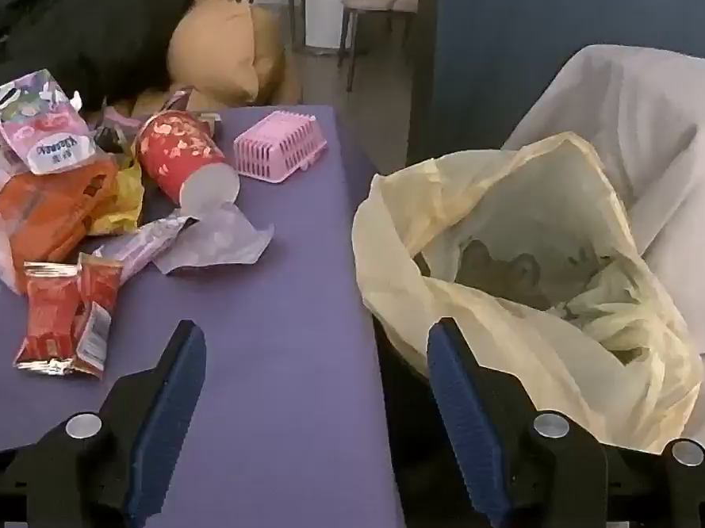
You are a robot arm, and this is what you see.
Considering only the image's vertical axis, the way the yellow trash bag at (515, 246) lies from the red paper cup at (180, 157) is down.
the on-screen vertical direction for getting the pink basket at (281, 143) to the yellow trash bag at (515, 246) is down
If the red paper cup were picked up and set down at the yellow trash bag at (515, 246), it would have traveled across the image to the right.
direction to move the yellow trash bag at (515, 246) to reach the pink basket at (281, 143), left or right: left
